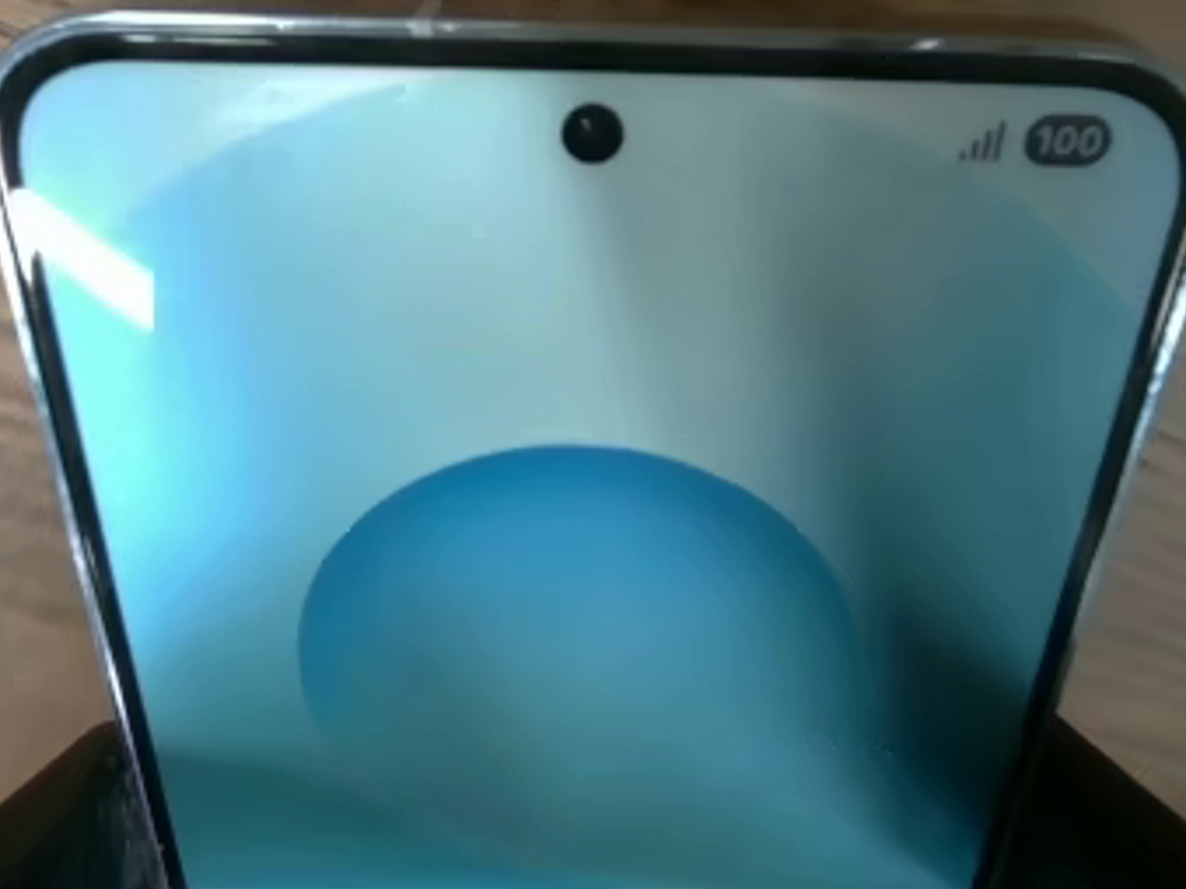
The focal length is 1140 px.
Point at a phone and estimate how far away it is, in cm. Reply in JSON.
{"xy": [599, 348], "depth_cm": 6.6}
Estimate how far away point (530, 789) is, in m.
0.08
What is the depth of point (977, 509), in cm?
7.1
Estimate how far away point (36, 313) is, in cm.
6.5
